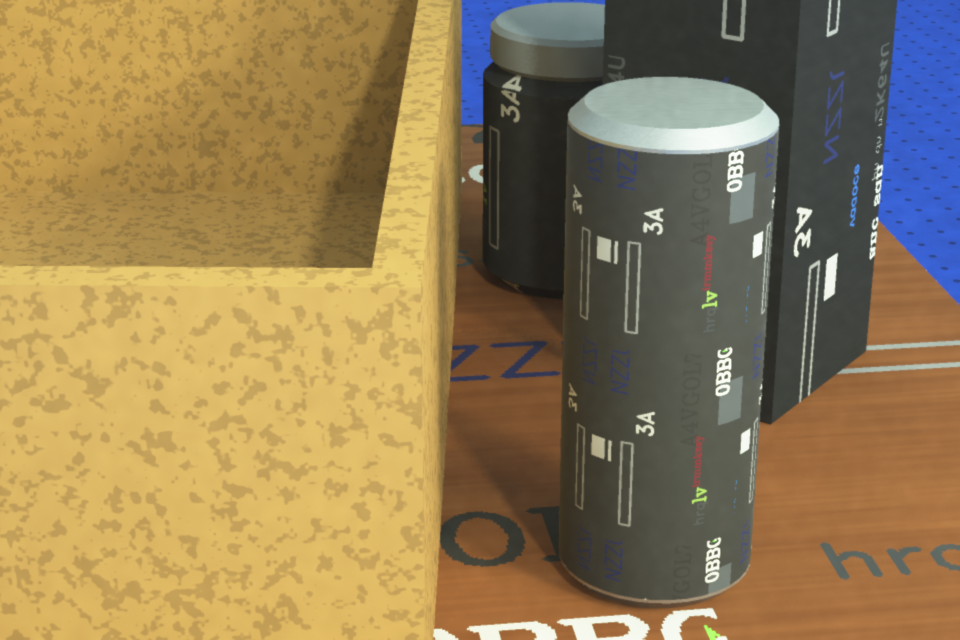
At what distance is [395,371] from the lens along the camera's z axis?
416 mm

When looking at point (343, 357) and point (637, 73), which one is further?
point (637, 73)

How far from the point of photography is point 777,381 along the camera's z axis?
24.12 inches

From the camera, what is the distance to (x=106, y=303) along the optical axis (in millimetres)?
410

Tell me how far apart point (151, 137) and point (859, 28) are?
12.84 inches

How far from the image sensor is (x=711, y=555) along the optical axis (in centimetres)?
50.9

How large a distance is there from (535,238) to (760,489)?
0.524ft

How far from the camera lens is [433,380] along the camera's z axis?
49.0 cm

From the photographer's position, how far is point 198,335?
41.3 cm

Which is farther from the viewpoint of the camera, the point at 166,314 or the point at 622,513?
the point at 622,513

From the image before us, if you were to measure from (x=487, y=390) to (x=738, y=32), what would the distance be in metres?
0.147

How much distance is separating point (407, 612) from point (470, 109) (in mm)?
3108

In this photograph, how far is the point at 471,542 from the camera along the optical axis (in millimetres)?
549

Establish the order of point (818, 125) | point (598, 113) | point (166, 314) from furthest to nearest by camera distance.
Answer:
point (818, 125) → point (598, 113) → point (166, 314)

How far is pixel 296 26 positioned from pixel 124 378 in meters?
0.390

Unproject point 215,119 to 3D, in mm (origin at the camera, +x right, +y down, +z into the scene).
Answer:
(-110, -83, 800)

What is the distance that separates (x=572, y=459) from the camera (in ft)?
1.676

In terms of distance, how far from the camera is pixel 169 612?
1.445 ft

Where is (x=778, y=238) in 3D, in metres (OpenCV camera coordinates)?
(0.092, -0.025, 0.593)

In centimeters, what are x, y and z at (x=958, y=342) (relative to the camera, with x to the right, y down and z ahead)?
(16.8, 0.8, 67.8)

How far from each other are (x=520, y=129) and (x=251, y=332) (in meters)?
0.291

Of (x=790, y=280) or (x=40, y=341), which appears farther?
(x=790, y=280)

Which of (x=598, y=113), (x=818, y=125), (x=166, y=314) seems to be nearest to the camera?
(x=166, y=314)
